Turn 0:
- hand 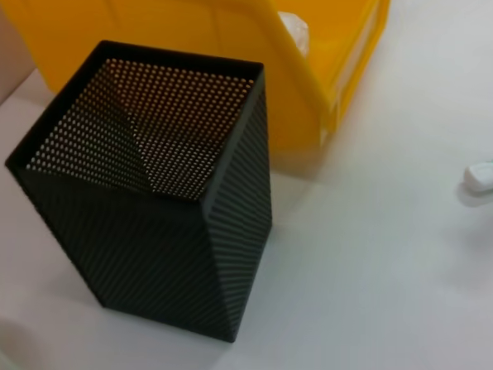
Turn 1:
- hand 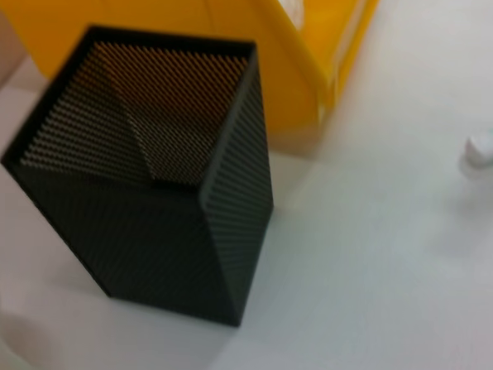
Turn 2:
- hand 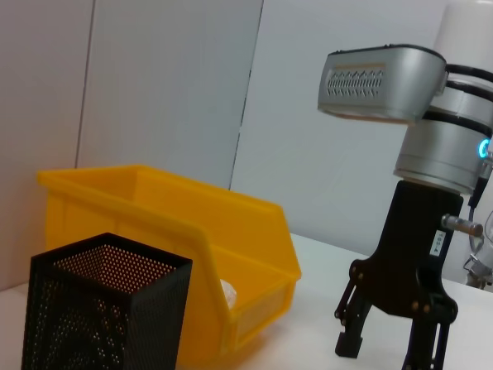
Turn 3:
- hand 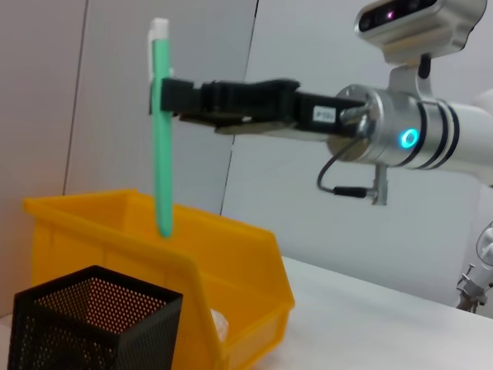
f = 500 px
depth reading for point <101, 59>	519 mm
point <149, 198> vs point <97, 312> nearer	point <97, 312>
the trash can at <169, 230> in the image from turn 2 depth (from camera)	388 mm
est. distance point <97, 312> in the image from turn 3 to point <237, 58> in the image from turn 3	557 mm
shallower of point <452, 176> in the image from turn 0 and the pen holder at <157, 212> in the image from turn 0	the pen holder at <157, 212> in the image from turn 0
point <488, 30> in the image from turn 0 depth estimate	370 mm
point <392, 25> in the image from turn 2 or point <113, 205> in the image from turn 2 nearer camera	point <113, 205> in the image from turn 2
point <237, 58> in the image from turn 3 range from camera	810 mm
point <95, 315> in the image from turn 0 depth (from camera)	248 mm
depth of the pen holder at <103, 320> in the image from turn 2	278 mm
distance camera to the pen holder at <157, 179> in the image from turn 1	273 mm
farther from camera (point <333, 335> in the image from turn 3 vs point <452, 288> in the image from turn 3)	point <452, 288> in the image from turn 3
